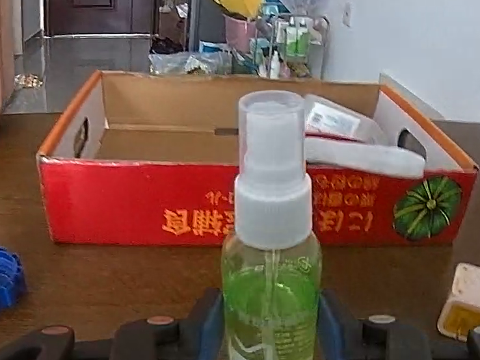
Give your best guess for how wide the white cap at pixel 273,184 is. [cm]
About 1.6cm.
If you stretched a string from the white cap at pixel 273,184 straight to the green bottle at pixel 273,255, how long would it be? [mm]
About 20mm.
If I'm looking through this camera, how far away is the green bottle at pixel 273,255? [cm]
About 12.6cm.
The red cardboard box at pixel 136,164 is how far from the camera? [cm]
About 30.5cm.
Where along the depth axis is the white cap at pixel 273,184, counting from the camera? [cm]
About 12.0cm.
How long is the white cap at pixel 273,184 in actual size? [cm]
About 4.0cm.
